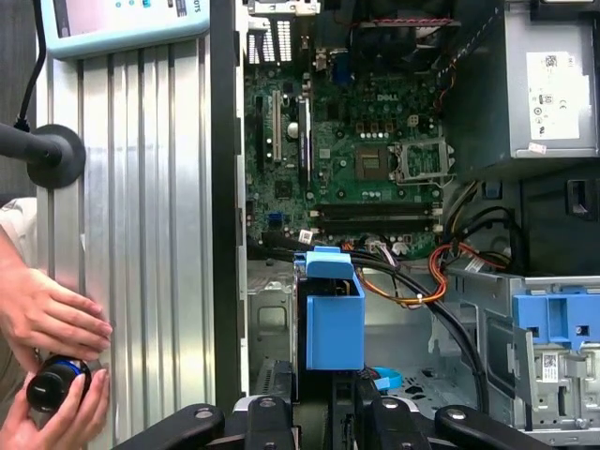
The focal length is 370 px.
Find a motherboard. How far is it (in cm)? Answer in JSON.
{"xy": [375, 159], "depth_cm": 46.1}
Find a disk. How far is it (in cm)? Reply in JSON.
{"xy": [335, 323], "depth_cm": 12.8}
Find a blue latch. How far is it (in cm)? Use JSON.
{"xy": [553, 323], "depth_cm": 31.0}
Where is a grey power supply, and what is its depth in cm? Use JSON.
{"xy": [553, 84], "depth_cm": 32.3}
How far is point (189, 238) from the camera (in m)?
0.473
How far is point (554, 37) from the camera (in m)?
0.325
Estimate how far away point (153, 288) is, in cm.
47.3
